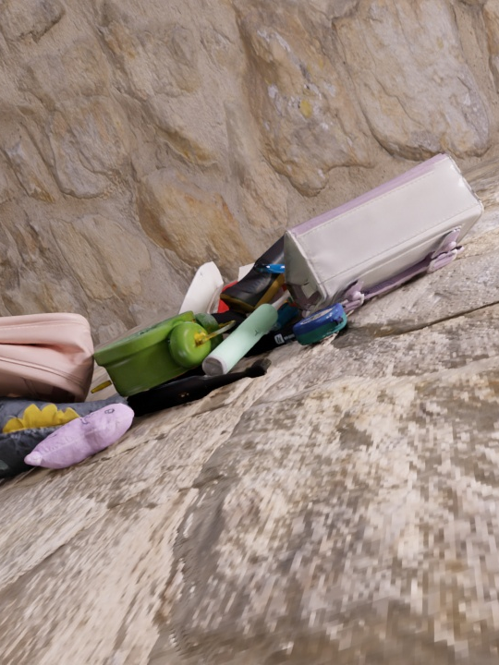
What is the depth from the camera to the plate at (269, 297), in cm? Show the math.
Edge pixels: (230, 336), (286, 289)
True size across the view ≈ 10.1 cm
Size in pixels = √((286 - 230)² + (336 - 289)²) = 73 px
Focal length ≈ 850 px
Distance from the camera = focal length · true size / size in pixels = 850 · 10.1 / 73 = 117.6 cm
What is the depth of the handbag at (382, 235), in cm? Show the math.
Edge pixels: (287, 284), (473, 190)
True size across the view ≈ 22.7 cm
Size in pixels = √((473 - 287)² + (284 - 190)²) = 208 px
Distance from the camera = focal length · true size / size in pixels = 850 · 22.7 / 208 = 92.8 cm
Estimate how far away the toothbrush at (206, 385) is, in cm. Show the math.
Edge pixels: (130, 408), (270, 362)
True size across the view ≈ 14.5 cm
Size in pixels = √((270 - 130)² + (408 - 362)²) = 147 px
Distance from the camera = focal length · true size / size in pixels = 850 · 14.5 / 147 = 83.8 cm
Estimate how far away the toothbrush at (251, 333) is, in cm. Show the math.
Edge pixels: (206, 375), (289, 295)
True size across the view ≈ 12.6 cm
Size in pixels = √((289 - 206)² + (375 - 295)²) = 115 px
Distance from the camera = focal length · true size / size in pixels = 850 · 12.6 / 115 = 93.1 cm
